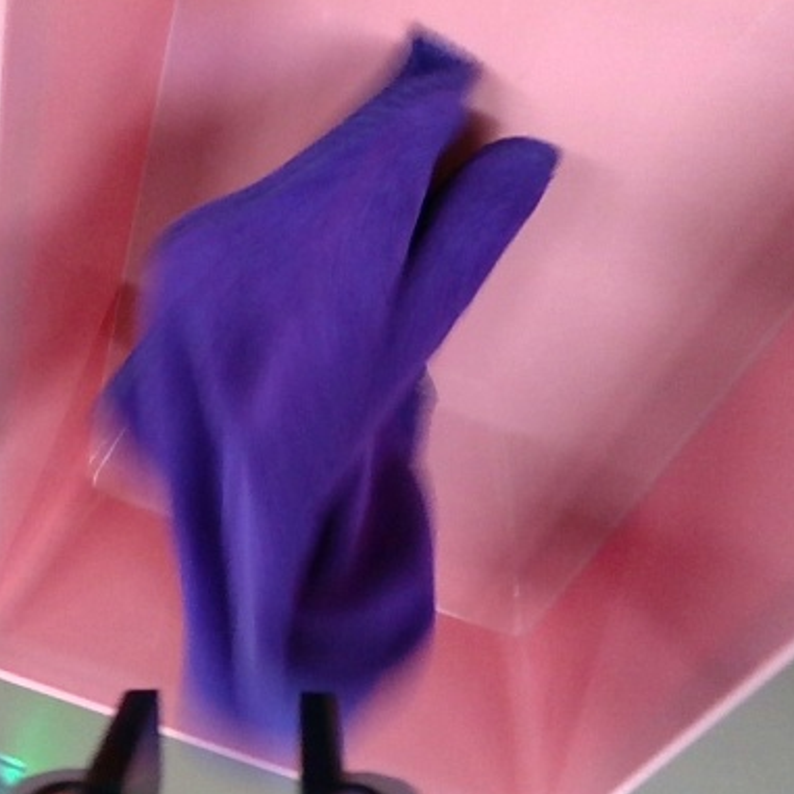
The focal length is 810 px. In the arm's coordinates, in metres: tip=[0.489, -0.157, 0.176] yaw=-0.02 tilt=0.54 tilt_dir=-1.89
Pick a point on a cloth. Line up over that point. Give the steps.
Cloth: pixel (303, 465)
Spot straight below the gripper: (275, 567)
Error right in the image ≈ 0.005 m
Error up in the image ≈ 0.021 m
Image right, in the arm's axes = (cos(yaw), sin(yaw)) = (cos(-0.02), sin(-0.02)) = (1.000, -0.020)
Image up, in the arm's axes = (-sin(yaw), cos(yaw)) = (0.020, 1.000)
Move = error right × image right + error up × image up = 0.005 × (1.000, -0.020) + 0.021 × (0.020, 1.000) = (0.005, 0.021) m
Goal = tip + move = (0.489, -0.157) + (0.005, 0.021) = (0.494, -0.136) m
Distance to move = √(0.005² + 0.021²) = 0.022 m
Lined up already (within 0.02 m)? 0.022 ≥ 0.02, so no
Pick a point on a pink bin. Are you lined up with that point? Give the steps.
Pink bin: pixel (657, 194)
Spot straight below the gripper: (275, 567)
Error right in the image ≈ 0.102 m
Error up in the image ≈ 0.060 m
Image right, in the arm's axes = (cos(yaw), sin(yaw)) = (cos(-0.02), sin(-0.02)) = (1.000, -0.020)
Image up, in the arm's axes = (-sin(yaw), cos(yaw)) = (0.020, 1.000)
Move = error right × image right + error up × image up = 0.102 × (1.000, -0.020) + 0.060 × (0.020, 1.000) = (0.103, 0.058) m
Goal = tip + move = (0.489, -0.157) + (0.103, 0.058) = (0.592, -0.099) m
Distance to move = √(0.103² + 0.058²) = 0.118 m
Lined up (within 0.02 m)? 0.118 ≥ 0.02, so no
